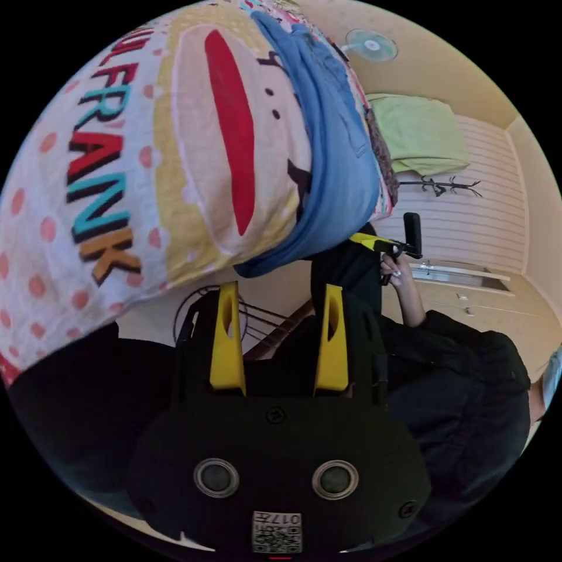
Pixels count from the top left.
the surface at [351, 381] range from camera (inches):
2.4
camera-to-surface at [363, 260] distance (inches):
15.3
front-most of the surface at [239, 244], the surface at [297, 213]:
surface at [239, 244]
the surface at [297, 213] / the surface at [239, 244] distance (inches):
2.1
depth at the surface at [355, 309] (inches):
3.6
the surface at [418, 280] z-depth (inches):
49.5
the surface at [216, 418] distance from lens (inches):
1.7
